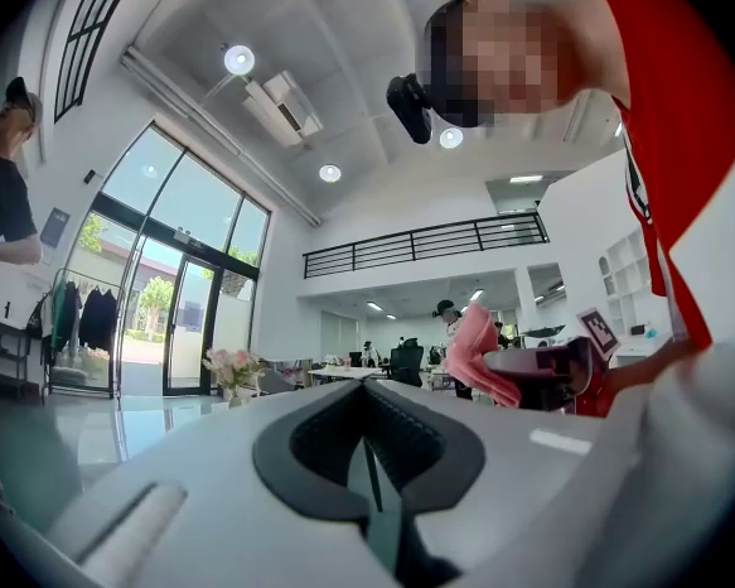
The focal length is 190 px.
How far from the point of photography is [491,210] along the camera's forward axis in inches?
152.73

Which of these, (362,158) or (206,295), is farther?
(362,158)

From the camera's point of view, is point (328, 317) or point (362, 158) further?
point (328, 317)

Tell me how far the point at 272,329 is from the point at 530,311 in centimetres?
536.6

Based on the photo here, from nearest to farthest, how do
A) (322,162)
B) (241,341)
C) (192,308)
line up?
(192,308)
(241,341)
(322,162)

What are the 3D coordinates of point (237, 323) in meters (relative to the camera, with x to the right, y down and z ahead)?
(-2.662, 0.623, 3.446)

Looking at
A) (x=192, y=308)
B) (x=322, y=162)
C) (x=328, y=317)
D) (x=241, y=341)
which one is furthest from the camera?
(x=328, y=317)

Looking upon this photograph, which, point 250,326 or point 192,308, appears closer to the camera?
point 192,308

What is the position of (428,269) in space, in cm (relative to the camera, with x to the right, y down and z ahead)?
(128.1, -51.9, 391.7)

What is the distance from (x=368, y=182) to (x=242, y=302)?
184.40 inches

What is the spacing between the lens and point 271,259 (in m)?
4.130

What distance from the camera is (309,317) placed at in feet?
17.418

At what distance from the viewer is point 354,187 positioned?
5301mm

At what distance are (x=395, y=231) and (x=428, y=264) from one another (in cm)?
125.2

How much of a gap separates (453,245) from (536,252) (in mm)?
1802

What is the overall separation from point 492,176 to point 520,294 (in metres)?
3.215

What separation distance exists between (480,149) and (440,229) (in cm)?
300.6

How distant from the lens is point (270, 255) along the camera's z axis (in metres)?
4.098

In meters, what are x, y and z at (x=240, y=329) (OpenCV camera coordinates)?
(-2.636, 0.760, 3.488)

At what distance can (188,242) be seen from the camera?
2463mm

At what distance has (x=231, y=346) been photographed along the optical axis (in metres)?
3.237

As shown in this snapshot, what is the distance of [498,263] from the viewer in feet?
11.247

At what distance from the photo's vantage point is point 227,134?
7.839ft
